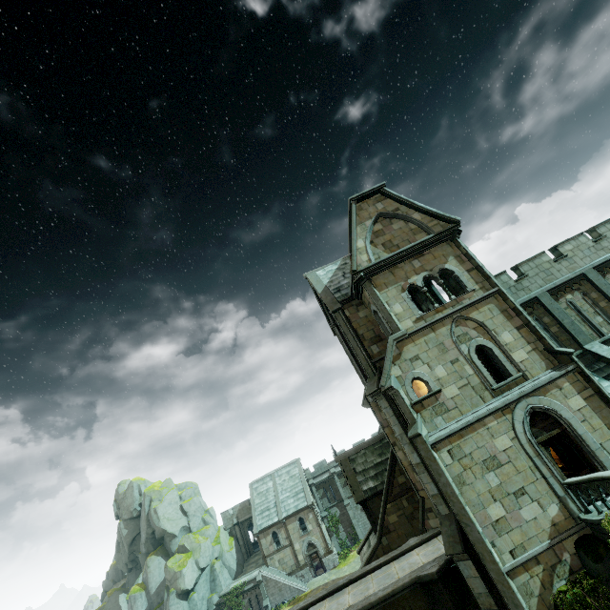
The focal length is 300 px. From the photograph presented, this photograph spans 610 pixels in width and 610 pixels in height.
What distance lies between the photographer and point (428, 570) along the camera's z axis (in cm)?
1287

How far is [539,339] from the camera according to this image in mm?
14203

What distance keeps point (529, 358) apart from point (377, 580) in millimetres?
12848

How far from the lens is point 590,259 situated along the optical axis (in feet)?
58.9

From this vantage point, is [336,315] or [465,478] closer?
[465,478]

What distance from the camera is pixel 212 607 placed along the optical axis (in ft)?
124

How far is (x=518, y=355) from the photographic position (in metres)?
14.1

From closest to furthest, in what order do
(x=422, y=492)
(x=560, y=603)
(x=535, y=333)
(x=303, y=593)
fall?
(x=560, y=603) < (x=535, y=333) < (x=422, y=492) < (x=303, y=593)

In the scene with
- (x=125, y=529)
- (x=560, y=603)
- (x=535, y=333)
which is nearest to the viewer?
(x=560, y=603)

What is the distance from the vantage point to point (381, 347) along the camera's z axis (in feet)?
57.4

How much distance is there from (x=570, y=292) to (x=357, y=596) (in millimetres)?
19511

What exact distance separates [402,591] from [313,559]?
35983mm

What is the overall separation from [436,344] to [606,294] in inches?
431

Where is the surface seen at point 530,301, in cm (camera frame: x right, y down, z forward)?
(1292, -19, 1748)

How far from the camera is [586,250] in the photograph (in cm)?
1822

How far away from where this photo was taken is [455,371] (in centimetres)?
1415

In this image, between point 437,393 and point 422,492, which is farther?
point 422,492

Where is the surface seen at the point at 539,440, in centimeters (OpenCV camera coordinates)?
(956, 552, 1241)

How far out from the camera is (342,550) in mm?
42375

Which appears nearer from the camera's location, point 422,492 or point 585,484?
point 585,484

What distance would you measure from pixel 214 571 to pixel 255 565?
533 cm

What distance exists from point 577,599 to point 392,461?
475 inches

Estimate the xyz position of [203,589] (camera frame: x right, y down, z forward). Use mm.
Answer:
(-12886, 36117, 38719)
